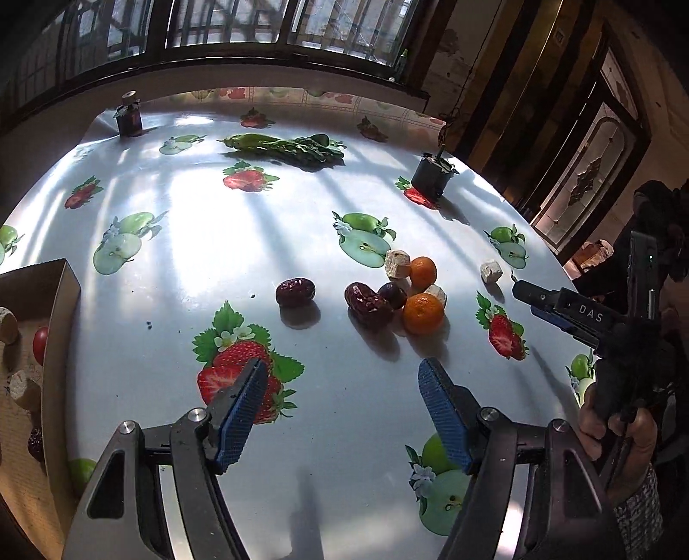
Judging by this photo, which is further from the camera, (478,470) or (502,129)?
(502,129)

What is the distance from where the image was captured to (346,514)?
0.394ft

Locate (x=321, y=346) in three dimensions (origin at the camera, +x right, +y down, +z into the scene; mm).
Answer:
(-16, 41, 193)

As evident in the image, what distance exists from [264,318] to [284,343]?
0.026 m

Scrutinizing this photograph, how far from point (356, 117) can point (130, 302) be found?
22.96 inches

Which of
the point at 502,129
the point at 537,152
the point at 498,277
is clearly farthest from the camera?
the point at 537,152

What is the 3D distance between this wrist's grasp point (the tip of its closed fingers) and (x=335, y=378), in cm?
5.7

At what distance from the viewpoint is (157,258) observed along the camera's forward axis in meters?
0.197

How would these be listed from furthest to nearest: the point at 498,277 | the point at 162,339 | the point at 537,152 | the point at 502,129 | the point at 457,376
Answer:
the point at 537,152 → the point at 502,129 → the point at 498,277 → the point at 457,376 → the point at 162,339

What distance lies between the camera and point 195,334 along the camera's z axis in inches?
6.63

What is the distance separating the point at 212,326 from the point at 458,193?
1.552ft

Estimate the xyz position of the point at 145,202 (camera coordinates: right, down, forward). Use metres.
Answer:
(-0.234, -0.103, 0.235)

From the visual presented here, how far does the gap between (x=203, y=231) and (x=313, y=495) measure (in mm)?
242

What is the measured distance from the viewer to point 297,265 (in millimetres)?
235

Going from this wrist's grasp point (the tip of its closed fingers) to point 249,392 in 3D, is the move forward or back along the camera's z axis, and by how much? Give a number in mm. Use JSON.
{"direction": "back", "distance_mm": 42}

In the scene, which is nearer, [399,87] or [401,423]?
[401,423]

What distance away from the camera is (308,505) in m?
0.120

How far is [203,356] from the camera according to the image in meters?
0.162

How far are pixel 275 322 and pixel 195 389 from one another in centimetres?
7.9

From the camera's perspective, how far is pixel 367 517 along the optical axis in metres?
0.121

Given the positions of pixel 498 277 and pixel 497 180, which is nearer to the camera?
pixel 498 277

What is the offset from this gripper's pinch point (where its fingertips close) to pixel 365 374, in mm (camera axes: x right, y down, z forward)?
(17, 27, 57)

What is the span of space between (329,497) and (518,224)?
47.6 cm

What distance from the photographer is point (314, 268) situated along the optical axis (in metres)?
0.238

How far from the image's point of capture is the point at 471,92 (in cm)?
100.7

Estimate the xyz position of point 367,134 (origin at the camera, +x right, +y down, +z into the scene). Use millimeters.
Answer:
(56, -359, 533)

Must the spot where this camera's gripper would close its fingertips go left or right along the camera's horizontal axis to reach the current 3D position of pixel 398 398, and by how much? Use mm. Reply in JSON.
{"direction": "right", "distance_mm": 41}
